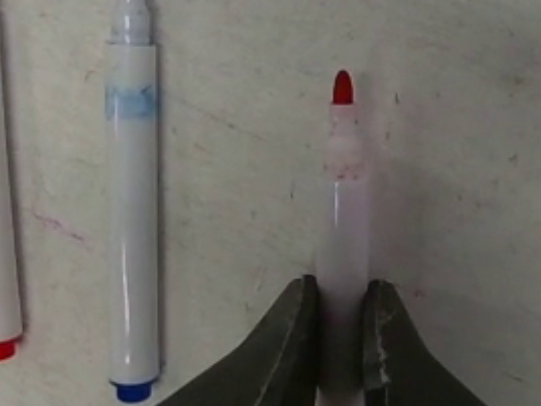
Q1. camera to the point at (x=59, y=263) distance pls
Answer in inches. Roughly is fine. Answer in a sentence.
A1. Seen from the camera, the point at (x=59, y=263) lies at a depth of 7 inches.

Q2. Tell me how far into the scene the point at (x=467, y=172) sits, measured from the camera. Answer in inches. Roughly is fine. Answer in a sentence.
A2. Seen from the camera, the point at (x=467, y=172) lies at a depth of 5 inches.

Q3. What is the distance between the camera and the point at (x=449, y=114) in inches? Roughly is fine. Answer in a sentence.
A3. Measured from the camera, the point at (x=449, y=114) is 5 inches away.

Q4. Can you tell if the point at (x=348, y=23) is closer to the camera than the point at (x=83, y=182)? (Y/N)
A4. Y.

Q5. What's the depth of the point at (x=85, y=247) in this frame in inches? Roughly is fine. Answer in a sentence.
A5. Measured from the camera, the point at (x=85, y=247) is 7 inches away.

Q6. How much is the distance from the point at (x=83, y=182) to the point at (x=467, y=172) in inches? Roughly is fine. Answer in a sentence.
A6. The point at (x=83, y=182) and the point at (x=467, y=172) sit about 3 inches from each other.

Q7. Give me the depth of the point at (x=513, y=271). Answer in inches. Roughly is fine. Answer in a sentence.
A7. The camera is separated from the point at (x=513, y=271) by 5 inches.

Q8. I'm wondering how far the point at (x=513, y=271) is from the point at (x=348, y=23). Answer in inches. Roughly is fine. Answer in a sentence.
A8. distance from the point at (x=348, y=23) to the point at (x=513, y=271) is roughly 2 inches

